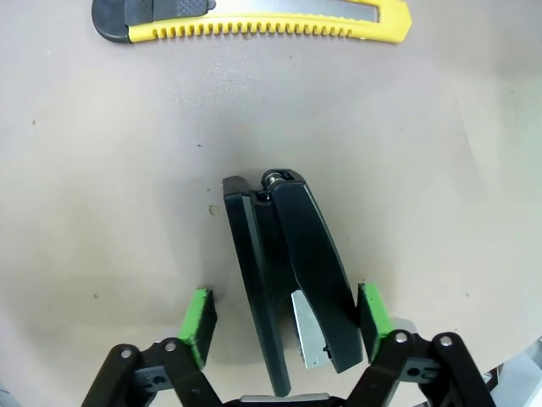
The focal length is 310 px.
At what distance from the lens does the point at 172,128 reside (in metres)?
0.130

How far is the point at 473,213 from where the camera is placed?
16.1 cm

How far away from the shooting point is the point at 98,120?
0.124 metres

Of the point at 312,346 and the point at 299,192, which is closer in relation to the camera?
the point at 299,192

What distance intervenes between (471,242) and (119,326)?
22.7 cm

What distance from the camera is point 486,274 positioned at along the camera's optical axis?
0.179m

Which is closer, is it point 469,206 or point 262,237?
point 262,237

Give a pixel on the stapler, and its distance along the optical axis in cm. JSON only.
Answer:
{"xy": [292, 255], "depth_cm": 12.5}

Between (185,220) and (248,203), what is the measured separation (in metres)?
0.046

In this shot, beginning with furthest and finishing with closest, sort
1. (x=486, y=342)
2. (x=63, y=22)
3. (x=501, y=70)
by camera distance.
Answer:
(x=486, y=342) → (x=501, y=70) → (x=63, y=22)

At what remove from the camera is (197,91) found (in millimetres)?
126

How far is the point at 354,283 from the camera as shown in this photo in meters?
0.166

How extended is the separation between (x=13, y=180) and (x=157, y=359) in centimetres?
12.8

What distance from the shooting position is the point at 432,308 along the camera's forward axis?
0.594ft

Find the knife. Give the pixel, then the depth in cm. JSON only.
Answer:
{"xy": [255, 24], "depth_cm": 11.1}

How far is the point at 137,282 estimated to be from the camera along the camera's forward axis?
15.3cm

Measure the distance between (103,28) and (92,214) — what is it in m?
0.091

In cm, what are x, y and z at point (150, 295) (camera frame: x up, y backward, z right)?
(-4.7, -15.6, -6.7)

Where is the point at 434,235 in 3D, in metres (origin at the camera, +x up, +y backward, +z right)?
(-0.015, -0.162, 0.096)
